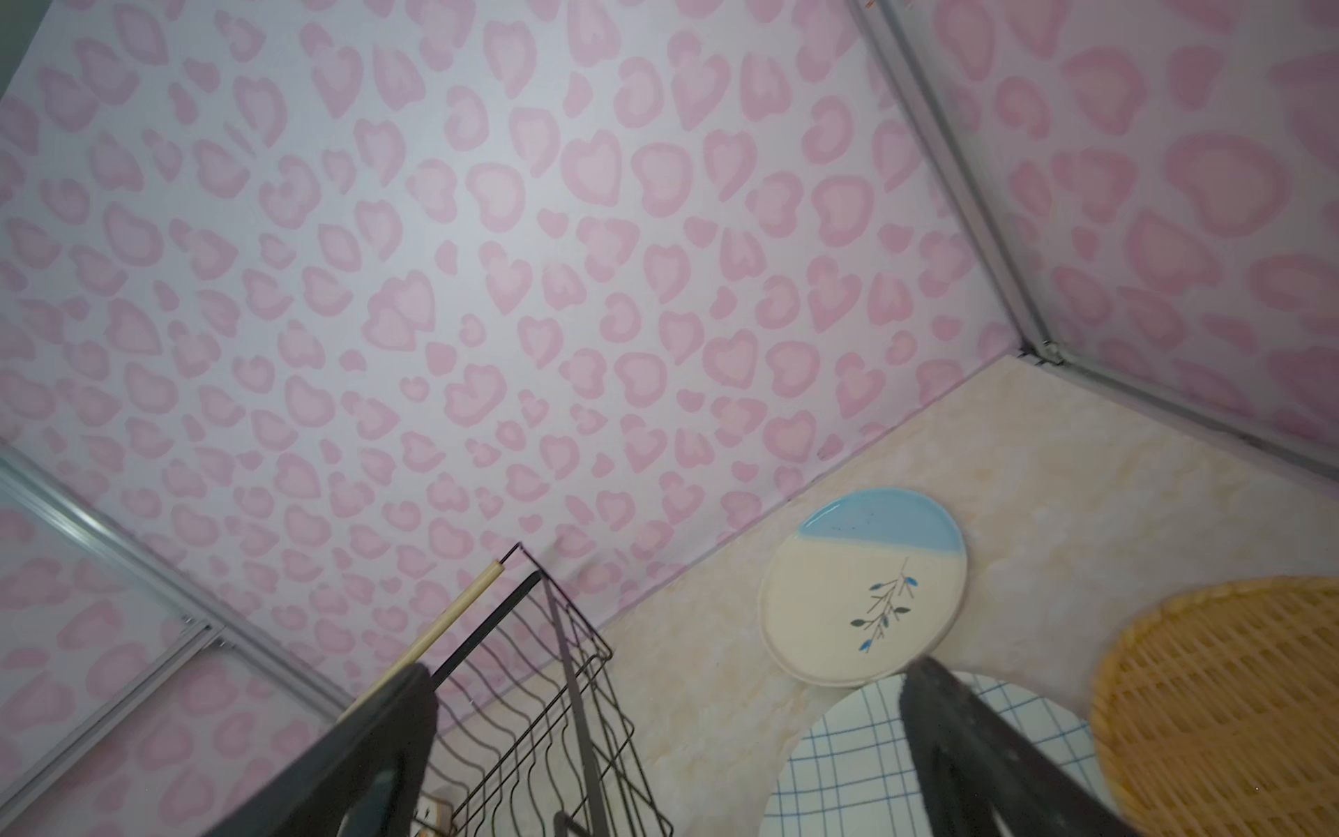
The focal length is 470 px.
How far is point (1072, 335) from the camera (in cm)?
52.7
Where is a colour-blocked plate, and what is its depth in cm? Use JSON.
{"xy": [867, 573], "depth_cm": 44.9}
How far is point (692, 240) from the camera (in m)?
0.551
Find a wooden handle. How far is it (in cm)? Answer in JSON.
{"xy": [490, 573], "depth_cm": 60.3}
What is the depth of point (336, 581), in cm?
76.0
